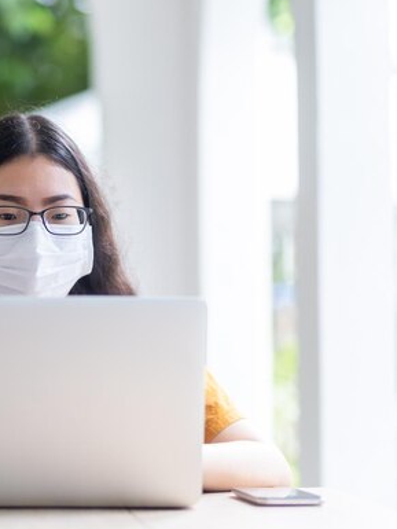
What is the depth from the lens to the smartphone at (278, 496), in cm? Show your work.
Edge pixels: (236, 496), (321, 496)
Real size across the view ~ 8.8 cm
Size in the image = 321 - 236 = 85 px
Focal length ~ 2130 px
Depth = focal length * real size / size in the image = 2130 * 8.8 / 85 = 220.5 cm
